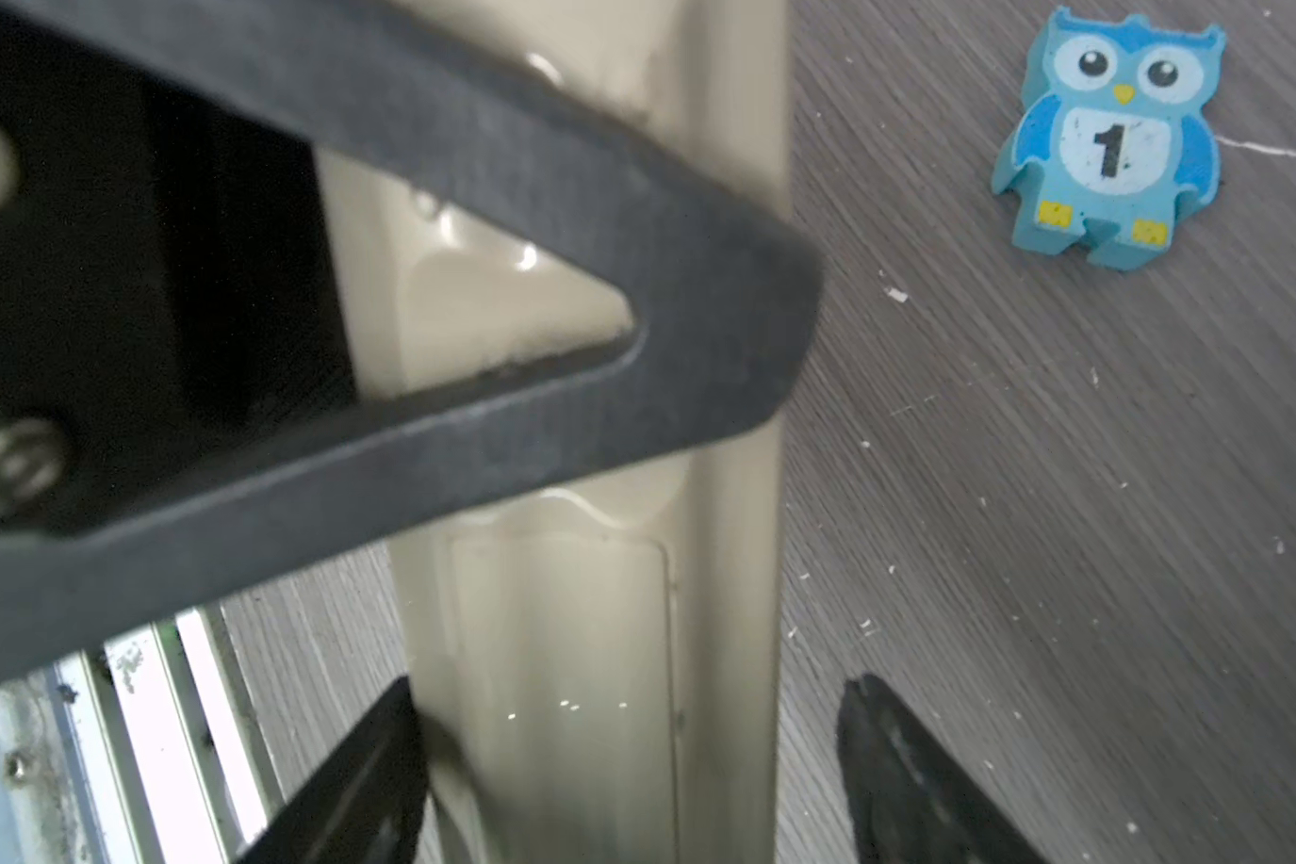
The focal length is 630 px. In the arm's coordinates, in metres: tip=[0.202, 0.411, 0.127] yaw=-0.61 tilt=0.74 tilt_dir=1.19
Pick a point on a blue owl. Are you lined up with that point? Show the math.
Blue owl: at (1110, 155)
Spot straight below the gripper: (631, 707)
Error right in the picture ≈ 0.127 m
Error up in the picture ≈ 0.123 m
Picture right, in the arm's axes = (cos(yaw), sin(yaw)) = (cos(-0.61), sin(-0.61)) = (0.820, -0.573)
Picture up, in the arm's axes = (-sin(yaw), cos(yaw)) = (0.573, 0.820)
Move = error right * picture right + error up * picture up = 0.127 * (0.820, -0.573) + 0.123 * (0.573, 0.820) = (0.175, 0.028) m
Target = tip + move = (0.202, 0.411) + (0.175, 0.028) = (0.377, 0.439) m
Distance to move = sqrt(0.175^2 + 0.028^2) = 0.177 m
Lined up (within 0.02 m)? 0.177 >= 0.02, so no
